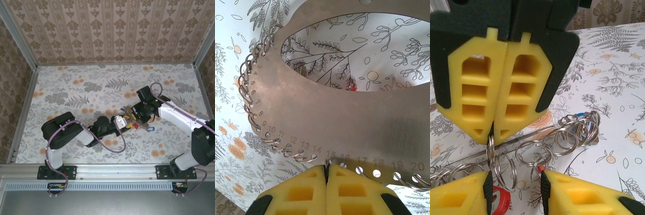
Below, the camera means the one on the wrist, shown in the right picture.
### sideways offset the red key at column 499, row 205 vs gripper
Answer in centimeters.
1.5 cm to the left, roughly.

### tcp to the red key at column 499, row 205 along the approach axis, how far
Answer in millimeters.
39 mm in the pointing direction.

